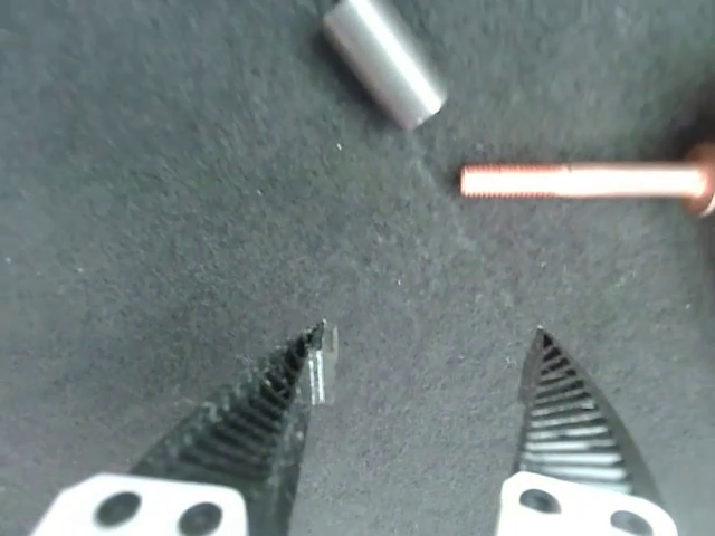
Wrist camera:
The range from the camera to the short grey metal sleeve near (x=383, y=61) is 13.3 centimeters.
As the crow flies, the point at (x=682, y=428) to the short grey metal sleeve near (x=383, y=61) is 18.1 centimeters.
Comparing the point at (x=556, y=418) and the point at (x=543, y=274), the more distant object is the point at (x=543, y=274).
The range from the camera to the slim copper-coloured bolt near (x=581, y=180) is 15.5 centimeters.
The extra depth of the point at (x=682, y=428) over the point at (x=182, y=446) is 11.1 centimeters.
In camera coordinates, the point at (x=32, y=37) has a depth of 15.0 centimeters.
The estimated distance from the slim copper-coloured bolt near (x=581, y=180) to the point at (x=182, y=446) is 13.2 centimeters.
